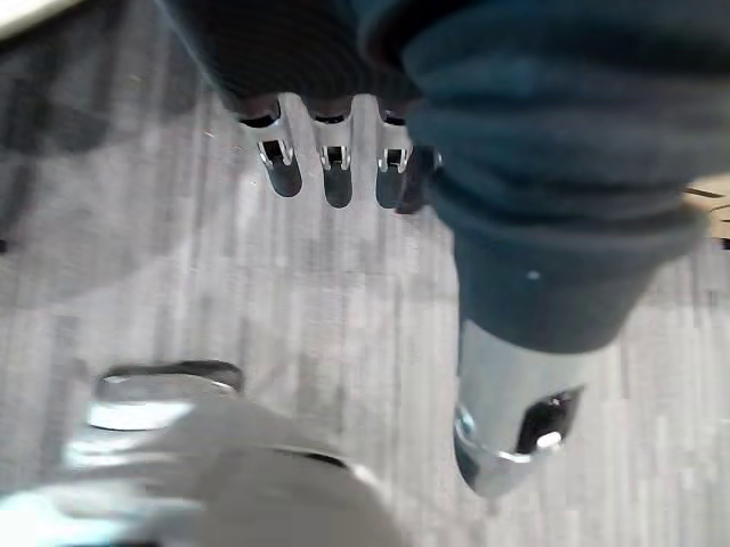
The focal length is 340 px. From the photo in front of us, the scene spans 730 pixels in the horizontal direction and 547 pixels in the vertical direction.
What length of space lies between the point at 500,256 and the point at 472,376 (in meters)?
0.03

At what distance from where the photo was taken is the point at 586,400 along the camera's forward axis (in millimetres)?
767

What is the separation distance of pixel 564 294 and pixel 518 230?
0.51 inches

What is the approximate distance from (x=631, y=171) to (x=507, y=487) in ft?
0.34

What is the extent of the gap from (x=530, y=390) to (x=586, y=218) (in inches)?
1.35

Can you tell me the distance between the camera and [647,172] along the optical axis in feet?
0.12

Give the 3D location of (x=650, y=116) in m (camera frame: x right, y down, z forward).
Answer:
(0.026, -0.015, 0.032)

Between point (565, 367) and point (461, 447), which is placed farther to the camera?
point (461, 447)

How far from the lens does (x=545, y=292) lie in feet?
0.17

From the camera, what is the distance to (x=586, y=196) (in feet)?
0.14

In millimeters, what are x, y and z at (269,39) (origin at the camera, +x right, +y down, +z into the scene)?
(-20, -46, 66)

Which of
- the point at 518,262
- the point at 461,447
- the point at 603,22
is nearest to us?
the point at 603,22

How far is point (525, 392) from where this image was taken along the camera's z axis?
6.4 centimetres

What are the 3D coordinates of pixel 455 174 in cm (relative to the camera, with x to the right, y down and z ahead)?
(1.2, -1.7, 5.3)

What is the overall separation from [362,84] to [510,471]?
0.296 ft

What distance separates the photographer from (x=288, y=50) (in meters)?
0.07

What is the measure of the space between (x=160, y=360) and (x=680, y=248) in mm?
433

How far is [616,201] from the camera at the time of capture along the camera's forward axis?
4.2 cm

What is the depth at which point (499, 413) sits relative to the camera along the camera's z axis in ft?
0.22

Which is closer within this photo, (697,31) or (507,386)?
(697,31)

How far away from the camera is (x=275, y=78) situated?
79 mm

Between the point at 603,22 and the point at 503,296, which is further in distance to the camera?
the point at 503,296

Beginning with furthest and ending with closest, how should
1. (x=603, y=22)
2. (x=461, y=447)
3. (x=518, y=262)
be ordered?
(x=461, y=447), (x=518, y=262), (x=603, y=22)
